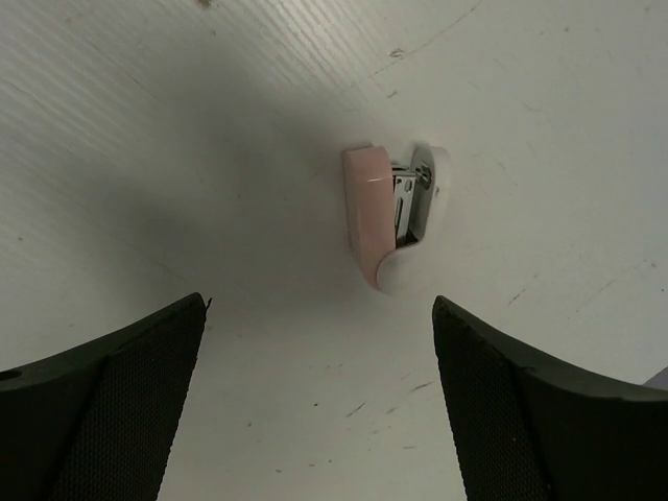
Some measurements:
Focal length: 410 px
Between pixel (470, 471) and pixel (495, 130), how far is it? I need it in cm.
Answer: 14.4
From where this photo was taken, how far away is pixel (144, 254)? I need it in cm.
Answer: 17.9
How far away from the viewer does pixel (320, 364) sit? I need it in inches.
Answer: 9.2
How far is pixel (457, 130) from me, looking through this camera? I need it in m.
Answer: 0.182
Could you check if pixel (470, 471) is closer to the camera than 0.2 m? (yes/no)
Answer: yes
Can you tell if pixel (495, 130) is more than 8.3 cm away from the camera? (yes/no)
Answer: yes
